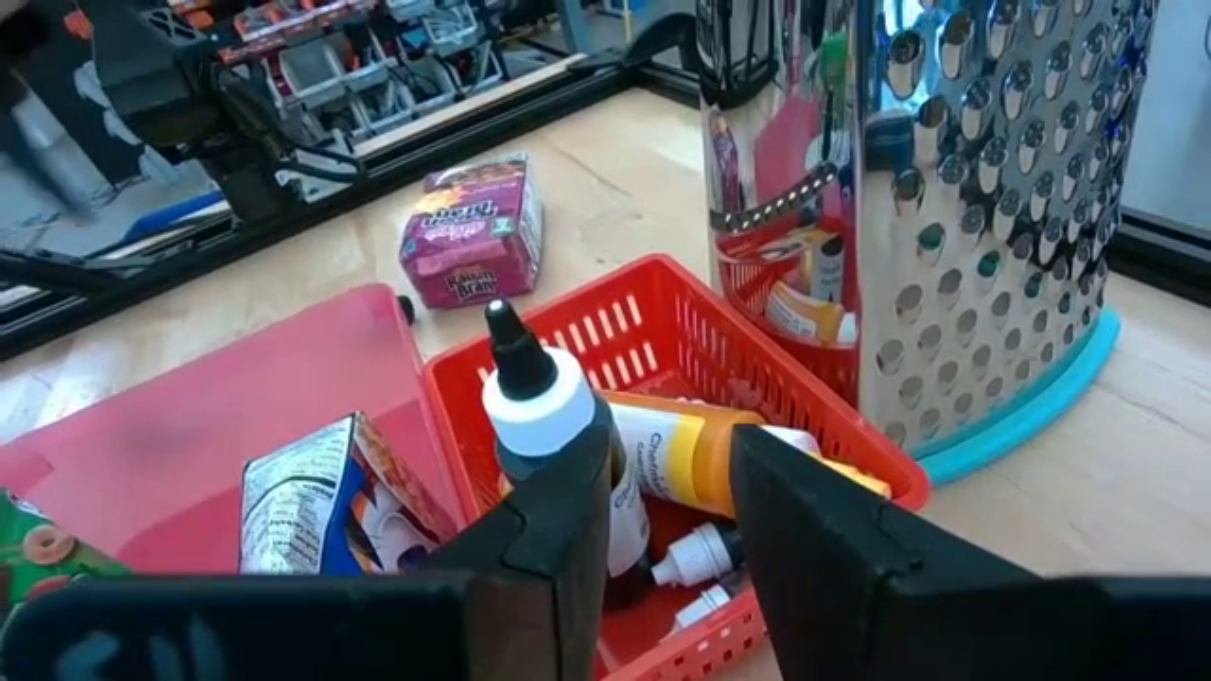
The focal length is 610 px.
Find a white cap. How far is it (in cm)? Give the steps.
Location: (695, 560)
Opposite edges: (653, 576), (724, 545)
Apparent size = √((724 − 653)² + (576 − 545)²) = 77 px
Real size ≈ 2.5 cm
Depth = focal length × real size ÷ apparent size = 610 × 2.5 ÷ 77 = 19.8 cm
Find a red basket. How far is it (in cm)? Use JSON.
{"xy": [657, 337], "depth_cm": 27.0}
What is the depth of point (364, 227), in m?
0.50
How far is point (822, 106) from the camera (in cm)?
15.1
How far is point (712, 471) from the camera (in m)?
0.18
